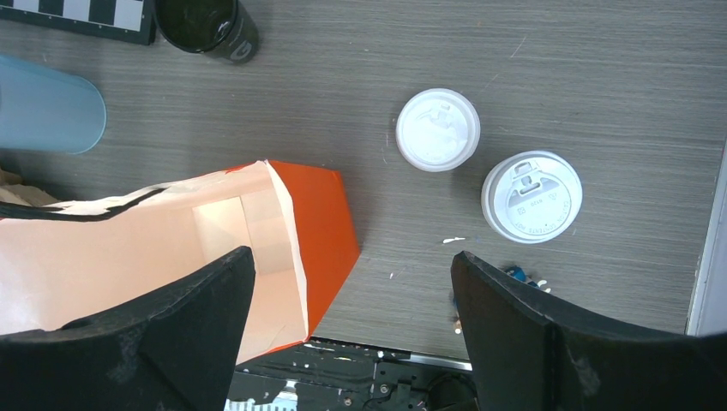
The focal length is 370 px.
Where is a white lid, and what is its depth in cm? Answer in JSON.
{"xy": [437, 126], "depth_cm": 41.7}
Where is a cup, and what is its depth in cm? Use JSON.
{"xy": [205, 26], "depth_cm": 41.6}
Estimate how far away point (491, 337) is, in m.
0.103
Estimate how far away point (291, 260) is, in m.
0.489
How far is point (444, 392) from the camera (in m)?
0.432
